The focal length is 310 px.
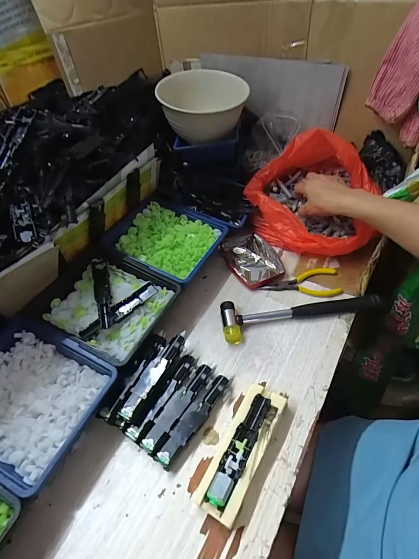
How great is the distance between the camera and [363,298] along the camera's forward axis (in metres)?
0.46

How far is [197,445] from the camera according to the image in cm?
35.9

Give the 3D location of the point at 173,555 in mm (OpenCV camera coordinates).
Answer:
(-34, 266, 297)

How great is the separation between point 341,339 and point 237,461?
0.711 ft

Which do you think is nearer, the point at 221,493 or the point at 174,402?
the point at 221,493

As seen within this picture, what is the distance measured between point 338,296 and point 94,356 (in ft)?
1.17

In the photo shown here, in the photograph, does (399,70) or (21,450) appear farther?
(399,70)

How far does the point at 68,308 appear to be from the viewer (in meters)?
0.44

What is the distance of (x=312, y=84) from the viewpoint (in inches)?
23.84

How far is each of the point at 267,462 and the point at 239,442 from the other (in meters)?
0.04

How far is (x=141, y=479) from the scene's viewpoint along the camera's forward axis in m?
0.34

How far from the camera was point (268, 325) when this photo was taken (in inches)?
17.85

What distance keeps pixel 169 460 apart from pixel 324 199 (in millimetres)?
414

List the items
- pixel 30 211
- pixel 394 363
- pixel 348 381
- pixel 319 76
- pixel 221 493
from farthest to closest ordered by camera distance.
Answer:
1. pixel 348 381
2. pixel 394 363
3. pixel 319 76
4. pixel 30 211
5. pixel 221 493

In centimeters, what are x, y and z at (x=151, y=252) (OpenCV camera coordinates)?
(-9.5, -4.4, 50.9)

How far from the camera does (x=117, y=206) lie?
50.4 centimetres

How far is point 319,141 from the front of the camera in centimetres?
55.0

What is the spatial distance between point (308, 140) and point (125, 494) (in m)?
0.59

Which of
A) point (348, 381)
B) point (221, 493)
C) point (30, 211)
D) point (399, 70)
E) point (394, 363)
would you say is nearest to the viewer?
point (221, 493)

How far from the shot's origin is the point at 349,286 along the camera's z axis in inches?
19.36

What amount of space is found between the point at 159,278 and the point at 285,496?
306mm

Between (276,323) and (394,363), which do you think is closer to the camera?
(276,323)

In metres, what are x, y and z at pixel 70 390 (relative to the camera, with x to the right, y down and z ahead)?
(-0.169, 0.135, 0.376)
